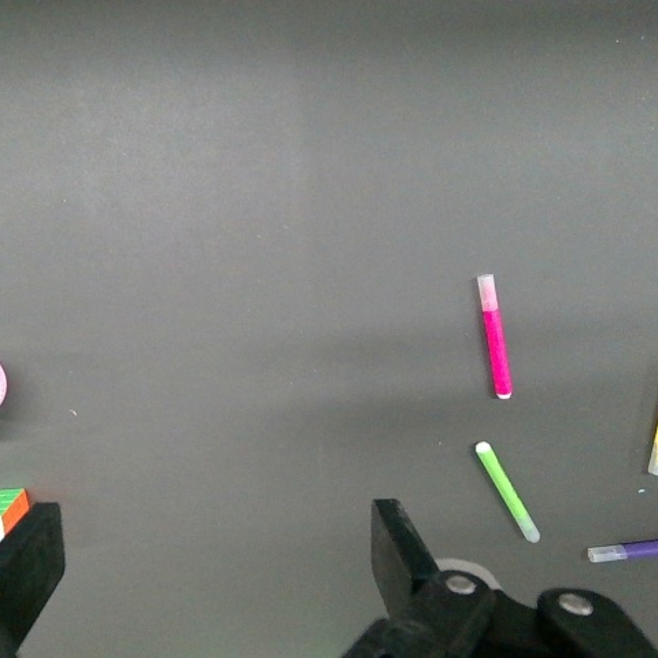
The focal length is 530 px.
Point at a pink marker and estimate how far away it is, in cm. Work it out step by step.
Pixel: (487, 281)
Edge pixels: (486, 274), (505, 397)
Size in the image = sqrt((505 - 486)**2 + (397 - 274)**2) = 124 px
True size ~ 13.0 cm
Distance from the camera = focal length * true size / size in the image = 530 * 13.0 / 124 = 55.6 cm
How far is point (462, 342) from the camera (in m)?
0.55
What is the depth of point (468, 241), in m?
0.53
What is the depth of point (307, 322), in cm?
54.9
